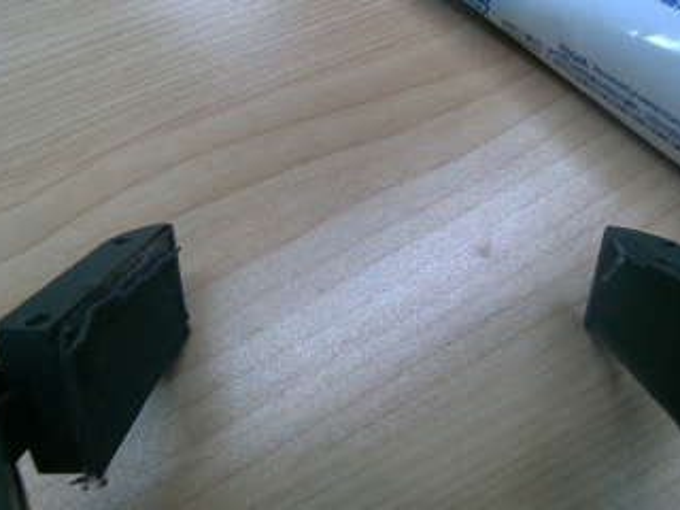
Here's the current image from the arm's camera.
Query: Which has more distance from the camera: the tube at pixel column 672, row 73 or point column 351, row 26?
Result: Point column 351, row 26.
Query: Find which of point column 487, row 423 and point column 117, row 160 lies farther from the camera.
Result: Point column 117, row 160.
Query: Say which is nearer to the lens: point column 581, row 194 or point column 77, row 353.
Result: Point column 77, row 353.
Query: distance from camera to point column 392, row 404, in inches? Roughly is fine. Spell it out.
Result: Four inches.
